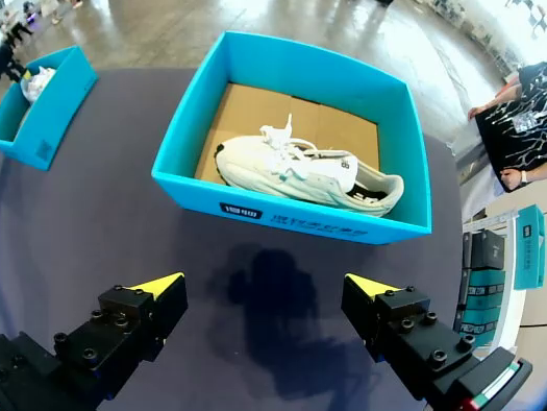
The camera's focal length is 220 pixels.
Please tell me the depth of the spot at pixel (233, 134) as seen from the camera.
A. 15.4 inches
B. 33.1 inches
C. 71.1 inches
A
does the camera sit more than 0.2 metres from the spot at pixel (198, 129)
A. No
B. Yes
B
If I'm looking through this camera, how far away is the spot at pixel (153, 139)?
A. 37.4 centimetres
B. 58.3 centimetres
A
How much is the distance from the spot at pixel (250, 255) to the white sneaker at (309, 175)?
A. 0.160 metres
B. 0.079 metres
A
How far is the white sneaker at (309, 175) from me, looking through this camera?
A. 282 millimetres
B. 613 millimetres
A
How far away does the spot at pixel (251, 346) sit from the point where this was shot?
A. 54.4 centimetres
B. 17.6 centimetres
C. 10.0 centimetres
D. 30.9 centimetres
D
